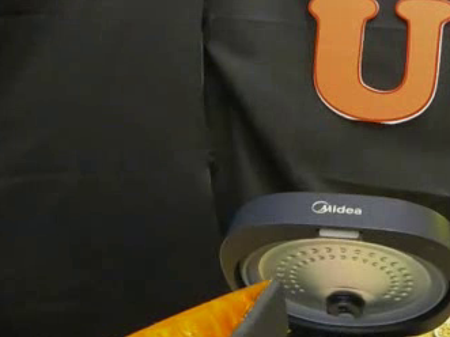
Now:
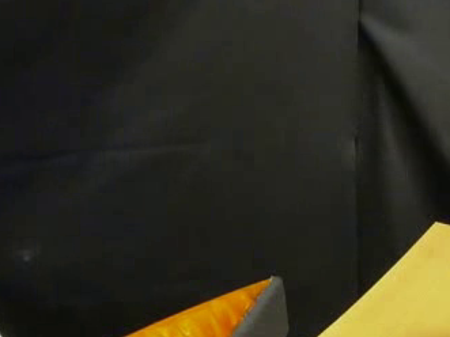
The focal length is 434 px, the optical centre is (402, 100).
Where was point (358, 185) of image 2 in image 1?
[222, 210]
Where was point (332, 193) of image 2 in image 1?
[193, 219]
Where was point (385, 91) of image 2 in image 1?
[236, 117]
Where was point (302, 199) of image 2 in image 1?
[162, 225]
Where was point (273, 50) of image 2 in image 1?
[116, 83]
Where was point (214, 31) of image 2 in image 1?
[57, 68]
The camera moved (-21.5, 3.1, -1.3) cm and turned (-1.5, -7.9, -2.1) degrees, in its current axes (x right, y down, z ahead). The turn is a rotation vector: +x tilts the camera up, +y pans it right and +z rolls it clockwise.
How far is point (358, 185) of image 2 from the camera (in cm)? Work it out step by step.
In image 1: (222, 210)
Lens distortion: too large to triangulate
Depth: about 109.4 cm
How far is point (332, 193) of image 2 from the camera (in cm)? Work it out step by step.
In image 1: (193, 219)
Lens distortion: too large to triangulate
Depth: about 101.9 cm
